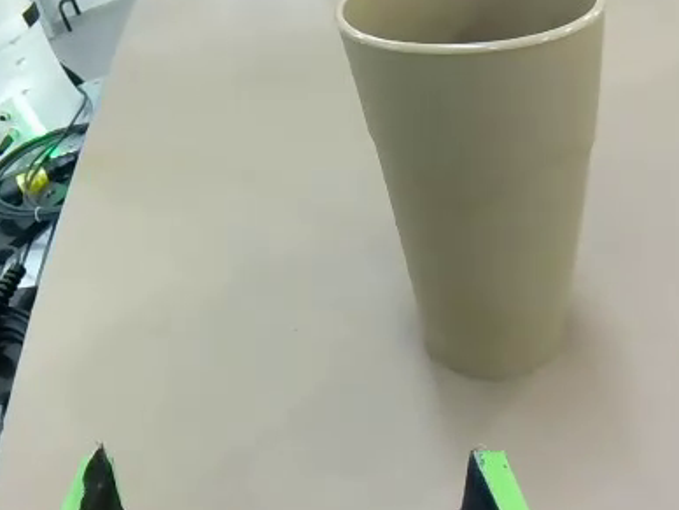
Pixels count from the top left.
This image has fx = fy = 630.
What's the camera's distance to the tan cup at (476, 169), in millimetres?
=> 188 mm
I need to know which of the beige table at (233, 274) and the spot at (153, 416) is farther from the camera.
=> the beige table at (233, 274)
Looking at this photo, what's the depth of the spot at (160, 156), in millimetres?
=> 469 mm
Who's farther from the camera here, the spot at (79, 384) or the spot at (590, 444)?
=> the spot at (79, 384)
How far from the camera would you say the spot at (72, 104) is, in millimetres?
=> 861 mm
Which object, the spot at (532, 488) or the spot at (595, 42), has more distance to the camera?
=> the spot at (532, 488)
